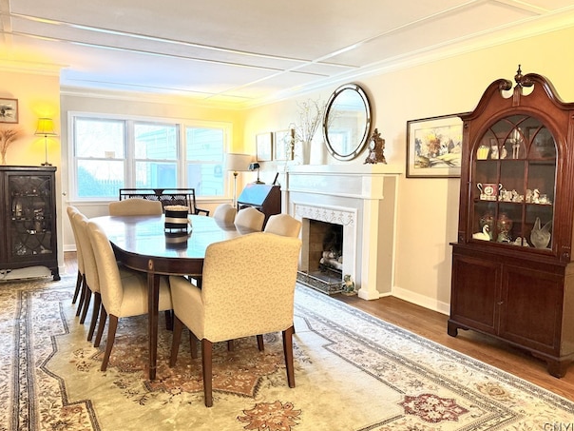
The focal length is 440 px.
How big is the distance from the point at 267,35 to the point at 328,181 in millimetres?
1786

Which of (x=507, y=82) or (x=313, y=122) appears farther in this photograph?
(x=313, y=122)

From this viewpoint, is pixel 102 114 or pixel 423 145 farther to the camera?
pixel 102 114

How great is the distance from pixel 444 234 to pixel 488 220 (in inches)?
28.6

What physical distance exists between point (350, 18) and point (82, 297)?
10.2 ft

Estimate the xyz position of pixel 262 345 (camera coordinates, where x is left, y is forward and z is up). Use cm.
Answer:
(17, 308, -91)

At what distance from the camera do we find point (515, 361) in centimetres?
304

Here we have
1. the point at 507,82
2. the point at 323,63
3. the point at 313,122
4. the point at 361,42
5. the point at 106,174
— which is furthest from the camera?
the point at 106,174

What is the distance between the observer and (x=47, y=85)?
4928mm

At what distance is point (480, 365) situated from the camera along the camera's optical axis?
2926 millimetres

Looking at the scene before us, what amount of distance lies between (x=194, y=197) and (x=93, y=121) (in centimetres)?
190

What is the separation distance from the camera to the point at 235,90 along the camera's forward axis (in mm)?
6222

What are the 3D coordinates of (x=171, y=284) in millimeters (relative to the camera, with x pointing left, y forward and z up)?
(720, 2737, -432)

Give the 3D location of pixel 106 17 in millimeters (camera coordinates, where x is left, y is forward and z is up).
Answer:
(1339, 3240, 1469)

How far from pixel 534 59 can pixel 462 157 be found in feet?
2.88

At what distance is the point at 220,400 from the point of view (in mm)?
2399

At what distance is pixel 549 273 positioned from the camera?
112 inches

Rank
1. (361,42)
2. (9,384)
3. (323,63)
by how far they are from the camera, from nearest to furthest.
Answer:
(9,384) → (361,42) → (323,63)

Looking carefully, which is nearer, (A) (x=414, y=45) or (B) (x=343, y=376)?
(B) (x=343, y=376)

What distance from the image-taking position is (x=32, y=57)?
14.7ft

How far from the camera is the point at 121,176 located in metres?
6.87

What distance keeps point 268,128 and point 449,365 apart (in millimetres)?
4733

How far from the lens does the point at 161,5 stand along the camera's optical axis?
299 centimetres
